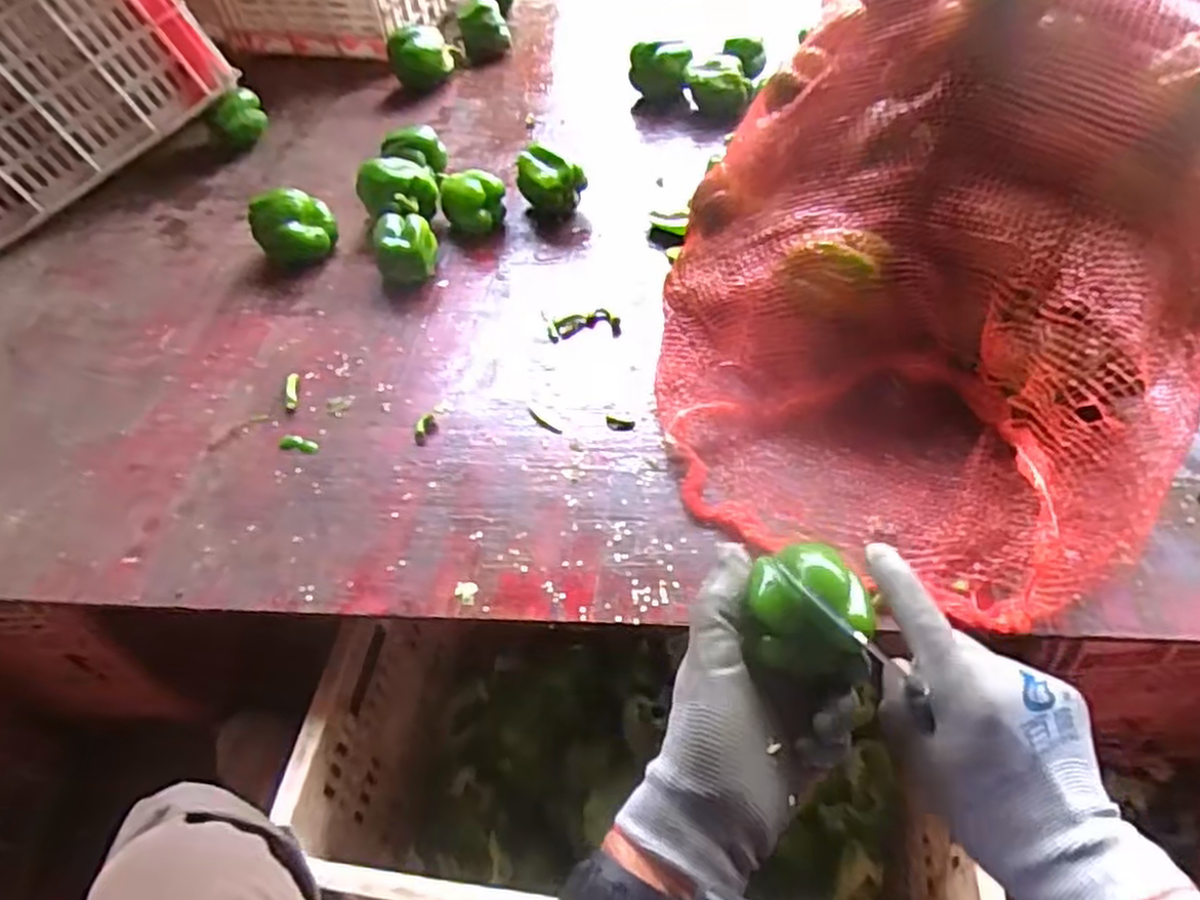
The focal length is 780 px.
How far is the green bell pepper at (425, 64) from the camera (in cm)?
115.7
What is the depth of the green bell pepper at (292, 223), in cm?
90.9
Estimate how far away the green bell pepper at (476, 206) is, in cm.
92.5
